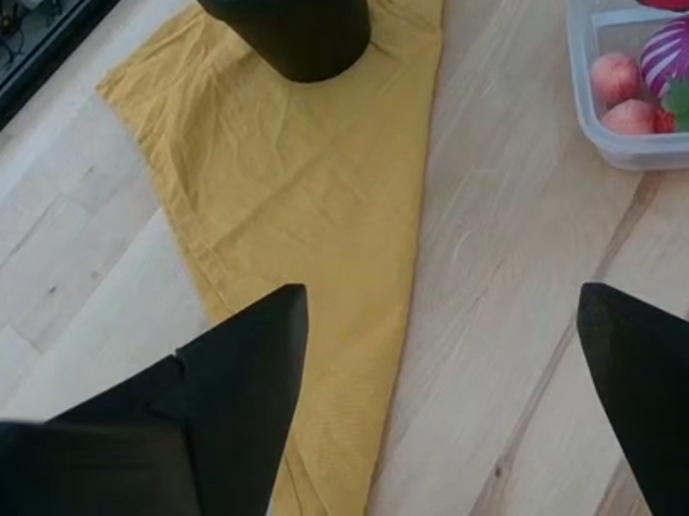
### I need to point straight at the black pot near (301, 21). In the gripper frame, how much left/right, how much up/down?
0.071 meters to the left, 0.055 meters up

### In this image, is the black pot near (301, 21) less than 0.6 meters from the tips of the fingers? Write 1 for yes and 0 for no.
1

